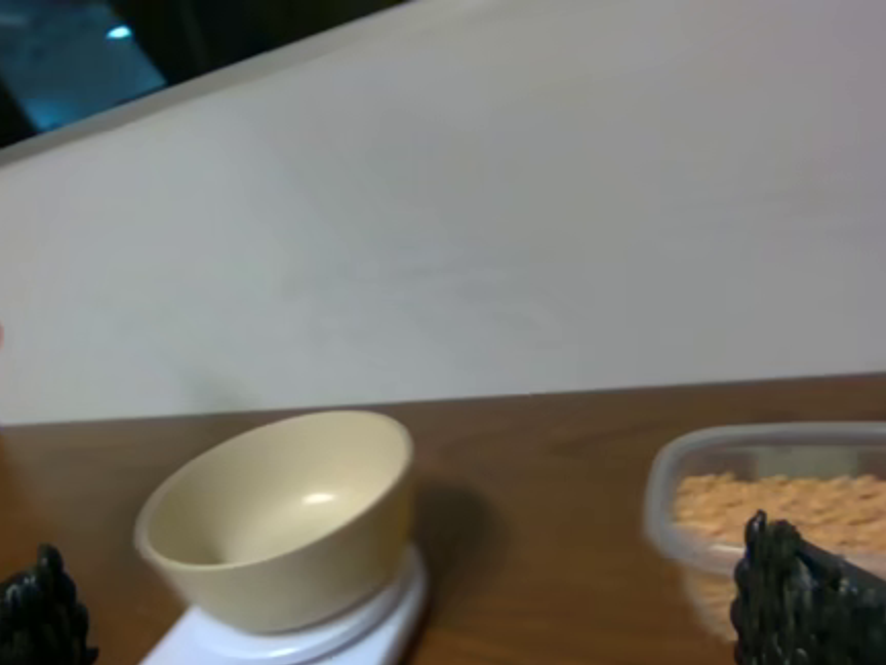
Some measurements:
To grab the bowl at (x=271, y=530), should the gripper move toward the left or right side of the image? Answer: left
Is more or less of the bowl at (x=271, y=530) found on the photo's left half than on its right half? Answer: more
